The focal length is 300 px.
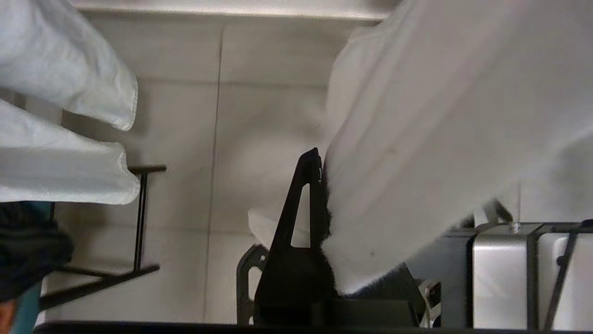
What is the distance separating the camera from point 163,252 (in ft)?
3.617

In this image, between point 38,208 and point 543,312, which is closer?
point 543,312

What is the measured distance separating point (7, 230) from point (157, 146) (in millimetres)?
662

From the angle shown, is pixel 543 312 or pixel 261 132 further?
pixel 261 132

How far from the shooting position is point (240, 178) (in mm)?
1128

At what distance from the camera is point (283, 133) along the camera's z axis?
114.3 cm

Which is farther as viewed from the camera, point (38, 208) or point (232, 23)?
point (232, 23)

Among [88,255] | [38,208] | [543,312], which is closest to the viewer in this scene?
[543,312]

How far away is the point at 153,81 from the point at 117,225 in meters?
0.557

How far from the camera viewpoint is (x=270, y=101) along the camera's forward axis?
3.769 ft

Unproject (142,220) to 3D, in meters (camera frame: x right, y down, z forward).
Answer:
(-0.572, 0.182, 1.106)

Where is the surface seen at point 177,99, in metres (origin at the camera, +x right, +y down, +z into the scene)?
(-0.453, -0.274, 1.138)

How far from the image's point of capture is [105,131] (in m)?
1.120

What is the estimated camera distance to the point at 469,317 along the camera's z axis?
30.3cm

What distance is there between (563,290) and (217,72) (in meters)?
1.140

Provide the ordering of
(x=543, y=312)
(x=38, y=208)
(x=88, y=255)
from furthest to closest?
(x=88, y=255)
(x=38, y=208)
(x=543, y=312)

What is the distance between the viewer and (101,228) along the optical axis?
3.610 ft

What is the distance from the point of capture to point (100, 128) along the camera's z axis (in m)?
1.121

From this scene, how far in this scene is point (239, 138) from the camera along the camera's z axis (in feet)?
3.732

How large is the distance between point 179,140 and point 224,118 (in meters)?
0.188

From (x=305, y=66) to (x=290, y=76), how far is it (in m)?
0.074

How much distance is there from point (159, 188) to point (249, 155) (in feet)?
1.178

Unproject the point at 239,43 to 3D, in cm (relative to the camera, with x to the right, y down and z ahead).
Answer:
(-22.2, -49.0, 115.4)
